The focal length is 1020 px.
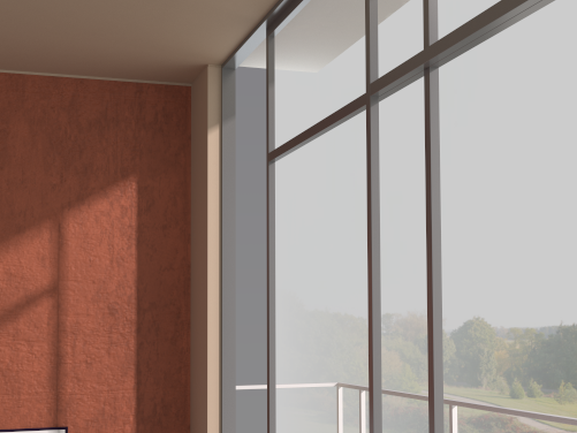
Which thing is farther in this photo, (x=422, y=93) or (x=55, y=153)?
(x=422, y=93)

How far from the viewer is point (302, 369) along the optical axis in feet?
80.2

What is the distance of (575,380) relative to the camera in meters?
21.8

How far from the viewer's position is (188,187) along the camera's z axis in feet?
23.6

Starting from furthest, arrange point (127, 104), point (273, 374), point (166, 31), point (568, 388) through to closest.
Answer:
1. point (568, 388)
2. point (127, 104)
3. point (166, 31)
4. point (273, 374)

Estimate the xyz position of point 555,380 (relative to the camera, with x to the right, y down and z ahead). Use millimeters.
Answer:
(5882, 3616, 22004)

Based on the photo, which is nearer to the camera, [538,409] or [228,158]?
[228,158]

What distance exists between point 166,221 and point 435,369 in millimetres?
3901

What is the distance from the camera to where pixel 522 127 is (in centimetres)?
2286

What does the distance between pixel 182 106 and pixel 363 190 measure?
56.4 ft

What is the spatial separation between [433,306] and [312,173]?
841 inches

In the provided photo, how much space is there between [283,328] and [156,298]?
58.5 feet

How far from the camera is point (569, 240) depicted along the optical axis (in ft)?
72.8

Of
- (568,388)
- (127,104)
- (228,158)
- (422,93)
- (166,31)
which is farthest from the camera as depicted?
(422,93)

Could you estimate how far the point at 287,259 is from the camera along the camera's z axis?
979 inches

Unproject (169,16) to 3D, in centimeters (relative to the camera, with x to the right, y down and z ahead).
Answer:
(-64, -109, 571)

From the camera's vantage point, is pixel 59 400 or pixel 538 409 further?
pixel 538 409

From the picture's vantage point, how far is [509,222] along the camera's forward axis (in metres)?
22.8

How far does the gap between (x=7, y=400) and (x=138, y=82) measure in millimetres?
2289

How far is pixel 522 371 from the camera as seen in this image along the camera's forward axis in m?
22.3

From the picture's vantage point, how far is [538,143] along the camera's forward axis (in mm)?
22677

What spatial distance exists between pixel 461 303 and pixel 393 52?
243 inches

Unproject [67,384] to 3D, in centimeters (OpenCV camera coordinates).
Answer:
(-145, 110, 683)
